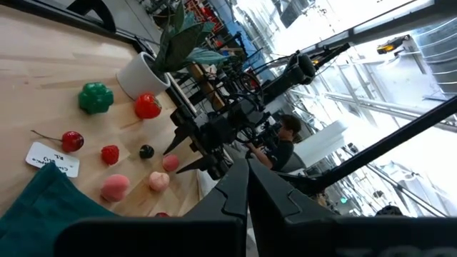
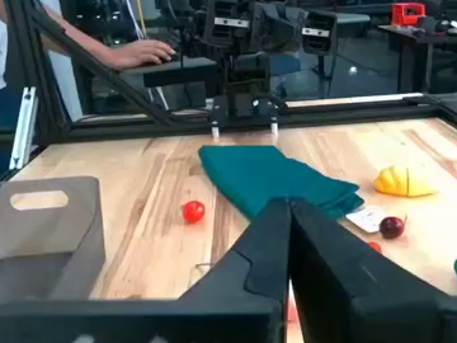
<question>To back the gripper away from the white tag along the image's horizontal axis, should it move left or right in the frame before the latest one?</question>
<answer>Right.</answer>
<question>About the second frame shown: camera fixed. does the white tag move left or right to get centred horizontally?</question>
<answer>Left.</answer>
